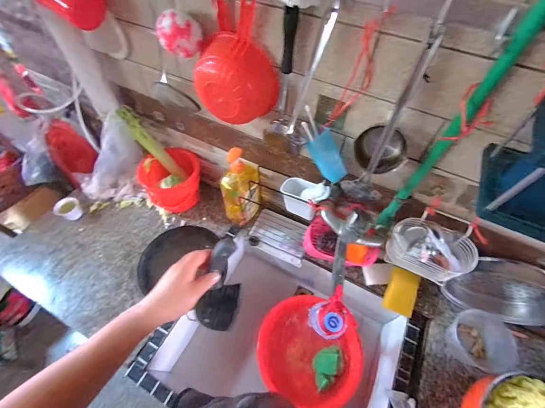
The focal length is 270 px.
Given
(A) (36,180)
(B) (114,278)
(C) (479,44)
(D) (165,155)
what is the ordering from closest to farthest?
(C) (479,44)
(B) (114,278)
(D) (165,155)
(A) (36,180)

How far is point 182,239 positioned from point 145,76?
1.664 ft

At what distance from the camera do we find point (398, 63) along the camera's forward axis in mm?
437

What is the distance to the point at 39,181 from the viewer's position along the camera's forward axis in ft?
3.55

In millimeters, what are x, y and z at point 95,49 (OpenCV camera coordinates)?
(-471, -411, 708)

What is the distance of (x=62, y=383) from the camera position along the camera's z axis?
0.31m

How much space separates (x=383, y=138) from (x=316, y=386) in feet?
2.46

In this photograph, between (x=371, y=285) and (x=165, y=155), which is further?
(x=165, y=155)

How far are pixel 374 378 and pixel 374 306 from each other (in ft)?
0.72

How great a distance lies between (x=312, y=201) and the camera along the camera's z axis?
64.0 centimetres

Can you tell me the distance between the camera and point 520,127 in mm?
385

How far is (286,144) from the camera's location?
2.287 feet

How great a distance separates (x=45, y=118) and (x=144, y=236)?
58.9cm

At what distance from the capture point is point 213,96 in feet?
1.82

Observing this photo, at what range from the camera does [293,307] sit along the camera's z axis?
0.88 m

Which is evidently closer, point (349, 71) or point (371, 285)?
point (349, 71)

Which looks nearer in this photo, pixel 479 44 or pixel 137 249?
pixel 479 44

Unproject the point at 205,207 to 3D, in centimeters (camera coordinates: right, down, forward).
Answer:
(-25.2, 1.3, 100.0)

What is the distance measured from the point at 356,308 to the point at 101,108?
1101mm

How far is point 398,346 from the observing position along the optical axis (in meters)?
0.76

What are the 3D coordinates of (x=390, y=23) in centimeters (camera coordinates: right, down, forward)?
(17.7, -27.1, 40.0)

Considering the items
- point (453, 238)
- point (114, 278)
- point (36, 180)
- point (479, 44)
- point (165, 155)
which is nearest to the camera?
point (479, 44)

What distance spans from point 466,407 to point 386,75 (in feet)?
2.51
